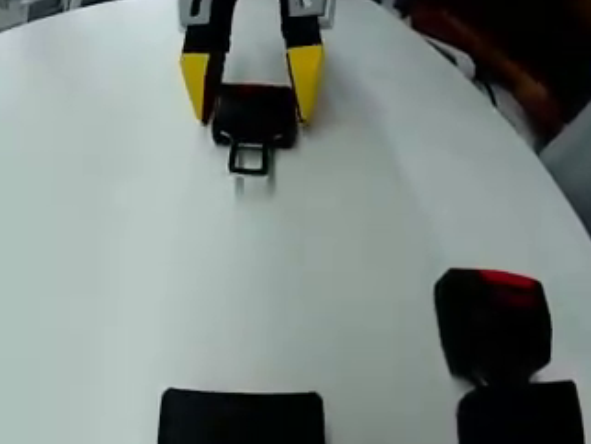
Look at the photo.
1. Tell me the distance between the camera and the spot at pixel x=402, y=353. Round it.
Maybe 0.15 m.
2. How far back from the lens is the spot at pixel x=351, y=439? Round it.
It's about 0.13 m away.
3. Report the depth value at the spot at pixel x=160, y=17. Round it.
0.45 m or so.
4. Which one is more distant from the lens: the spot at pixel x=379, y=74 or the spot at pixel x=79, y=164?
I think the spot at pixel x=379, y=74.
5. Judge whether the spot at pixel x=301, y=66 lies more than 0.5 m away from the camera. (yes/no)
No
6. Depth to the spot at pixel x=417, y=189, please. Round it.
Somewhere near 0.23 m.
